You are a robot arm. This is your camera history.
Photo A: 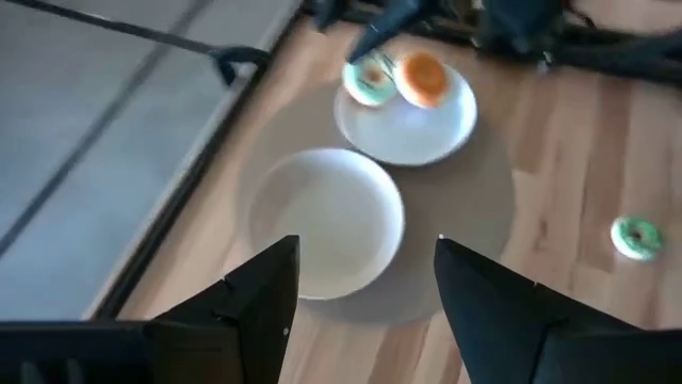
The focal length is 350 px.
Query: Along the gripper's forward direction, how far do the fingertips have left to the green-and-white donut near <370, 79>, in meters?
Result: 0.441 m
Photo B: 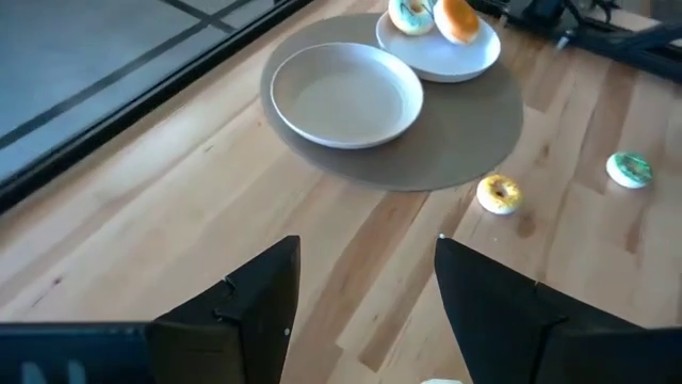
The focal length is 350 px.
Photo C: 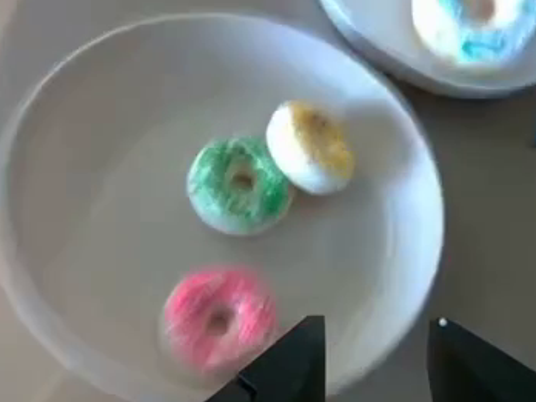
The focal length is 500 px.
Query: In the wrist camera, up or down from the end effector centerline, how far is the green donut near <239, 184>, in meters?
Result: 0.007 m up
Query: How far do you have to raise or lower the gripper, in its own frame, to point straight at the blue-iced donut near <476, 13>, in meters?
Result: 0.092 m up
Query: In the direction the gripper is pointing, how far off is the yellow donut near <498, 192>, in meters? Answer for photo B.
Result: 0.287 m
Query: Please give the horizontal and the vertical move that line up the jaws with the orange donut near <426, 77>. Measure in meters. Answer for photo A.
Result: 0.104 m right; 0.046 m up
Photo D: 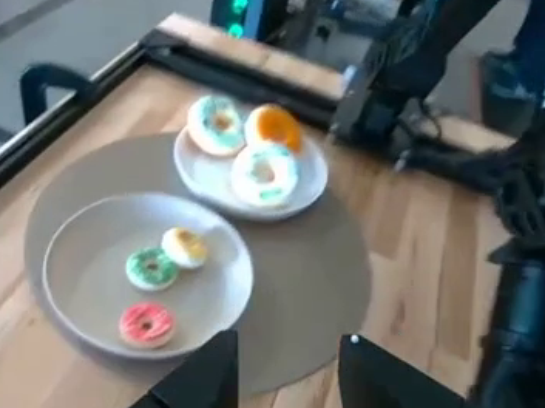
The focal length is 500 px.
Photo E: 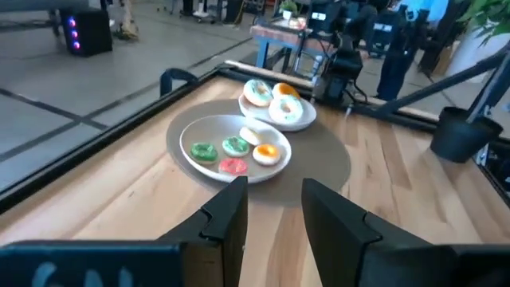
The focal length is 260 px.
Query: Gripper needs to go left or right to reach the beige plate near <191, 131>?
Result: left
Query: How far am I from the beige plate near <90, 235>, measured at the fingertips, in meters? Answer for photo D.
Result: 0.443 m
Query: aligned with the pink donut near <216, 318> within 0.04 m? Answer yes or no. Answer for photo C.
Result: no
